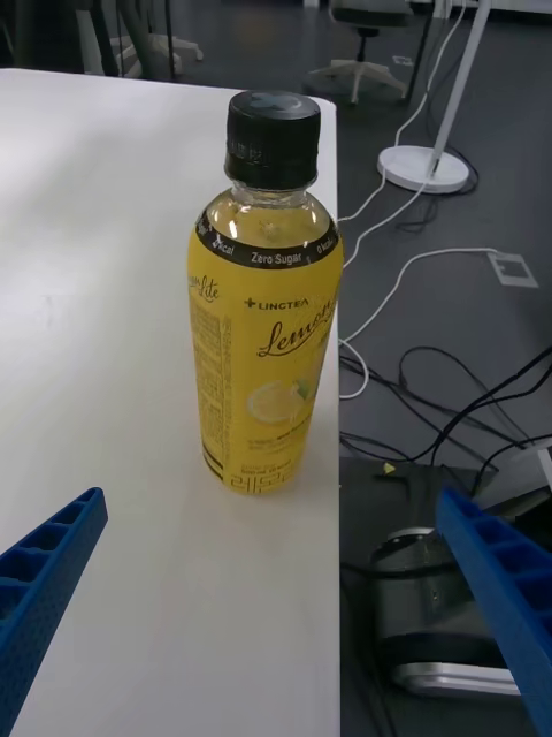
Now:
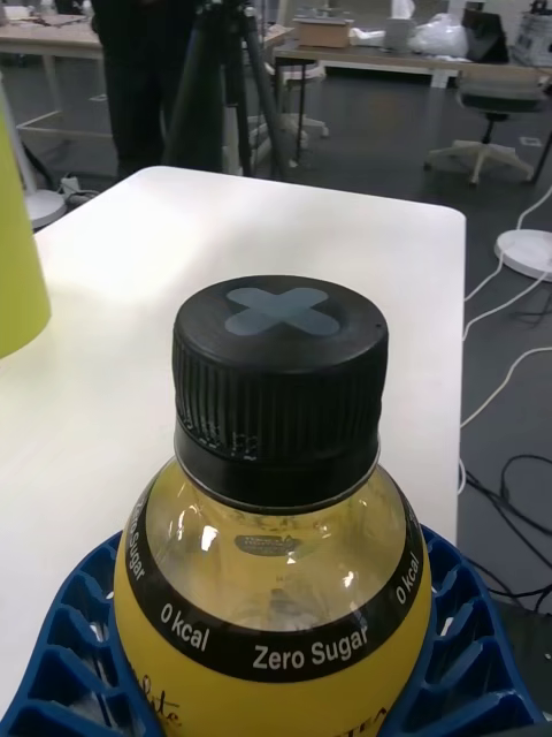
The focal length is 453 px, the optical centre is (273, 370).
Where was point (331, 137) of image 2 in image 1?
[207, 60]
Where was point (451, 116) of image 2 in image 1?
[326, 36]
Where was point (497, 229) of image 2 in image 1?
[378, 147]
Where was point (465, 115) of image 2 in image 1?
[339, 35]
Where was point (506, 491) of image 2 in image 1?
[404, 379]
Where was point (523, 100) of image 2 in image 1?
[391, 13]
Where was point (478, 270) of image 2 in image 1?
[364, 188]
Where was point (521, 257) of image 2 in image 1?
[401, 171]
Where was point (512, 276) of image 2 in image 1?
[394, 191]
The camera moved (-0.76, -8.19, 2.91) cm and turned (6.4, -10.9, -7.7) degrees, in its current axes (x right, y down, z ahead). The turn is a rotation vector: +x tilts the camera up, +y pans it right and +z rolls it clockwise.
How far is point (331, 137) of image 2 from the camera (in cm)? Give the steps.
Match in image 1: (207, 60)
Lens distortion: small
Without the rotation = (207, 60) rotated by (-6.4, 10.9, 7.7) degrees = (331, 130)
Shift in y = 130 - 137 = -7 px, too small to triangulate
Depth: about 365.8 cm
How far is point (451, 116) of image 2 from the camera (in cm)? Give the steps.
Match in image 1: (326, 36)
Lens distortion: small
Without the rotation = (326, 36) rotated by (-6.4, 10.9, 7.7) degrees = (450, 110)
Shift in y = 110 - 116 = -6 px, too small to triangulate
Depth: about 414.2 cm
